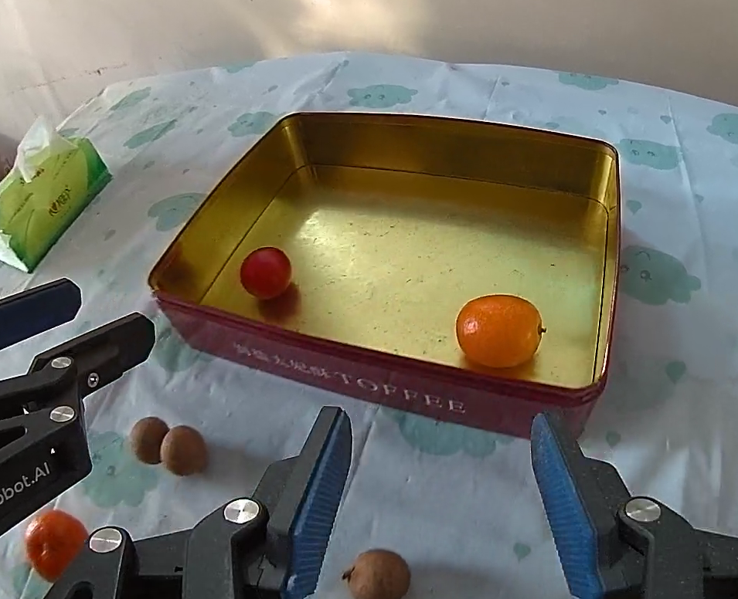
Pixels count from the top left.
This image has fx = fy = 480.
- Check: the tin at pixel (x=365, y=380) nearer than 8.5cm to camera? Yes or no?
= No
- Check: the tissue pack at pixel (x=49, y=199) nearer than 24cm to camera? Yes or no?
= No
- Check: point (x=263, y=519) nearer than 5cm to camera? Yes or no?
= No
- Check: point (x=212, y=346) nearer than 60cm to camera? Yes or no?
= Yes
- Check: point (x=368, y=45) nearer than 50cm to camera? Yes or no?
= No
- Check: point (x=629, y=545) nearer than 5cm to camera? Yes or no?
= No
